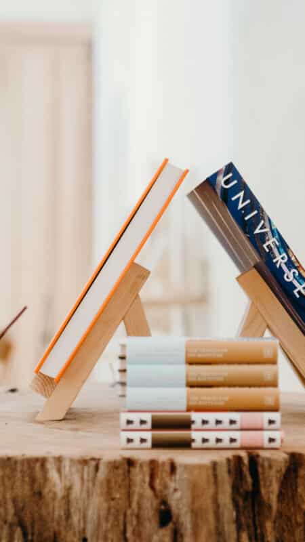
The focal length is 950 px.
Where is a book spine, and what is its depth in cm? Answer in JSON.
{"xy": [200, 439], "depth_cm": 105.8}
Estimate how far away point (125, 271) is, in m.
1.221
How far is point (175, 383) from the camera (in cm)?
106.9
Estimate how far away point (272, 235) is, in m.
1.212
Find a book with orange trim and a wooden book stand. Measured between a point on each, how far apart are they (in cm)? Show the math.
Book with orange trim: pixel (110, 270), depth ≈ 122.9 cm
Wooden book stand: pixel (95, 344), depth ≈ 122.3 cm
Offset in the image plane ≈ 9.7 cm
Depth offset = 122.9 - 122.3 = 0.6 cm
Straight-line distance = sqrt(offset in the image plane^2 + depth offset^2) = sqrt(9.7^2 + 0.6^2) = 9.7 cm
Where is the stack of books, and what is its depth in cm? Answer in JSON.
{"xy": [199, 392], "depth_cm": 106.5}
